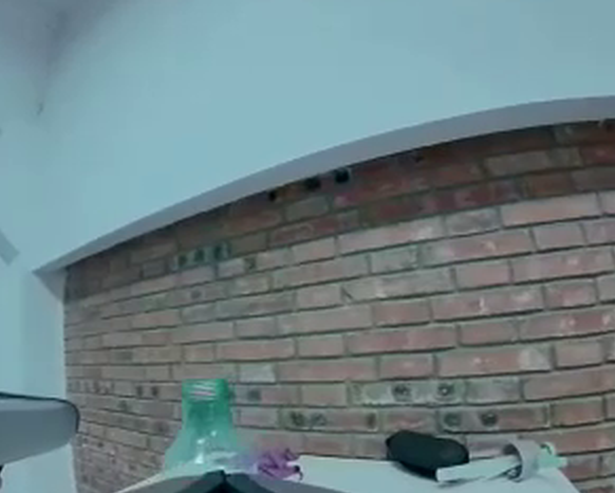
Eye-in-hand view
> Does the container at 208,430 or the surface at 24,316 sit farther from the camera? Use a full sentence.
Comparing how far the container at 208,430 and the surface at 24,316 are from the camera, the farther is the surface at 24,316.
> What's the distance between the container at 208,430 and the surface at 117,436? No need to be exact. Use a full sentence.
Measured point to point, the container at 208,430 and the surface at 117,436 are 88 centimetres apart.
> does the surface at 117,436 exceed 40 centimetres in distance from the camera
yes
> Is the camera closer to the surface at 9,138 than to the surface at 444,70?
no
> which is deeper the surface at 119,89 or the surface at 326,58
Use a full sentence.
Depth comparison of the surface at 119,89 and the surface at 326,58: the farther is the surface at 119,89.
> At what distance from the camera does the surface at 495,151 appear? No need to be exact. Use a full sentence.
In camera coordinates, the surface at 495,151 has a depth of 72 centimetres.
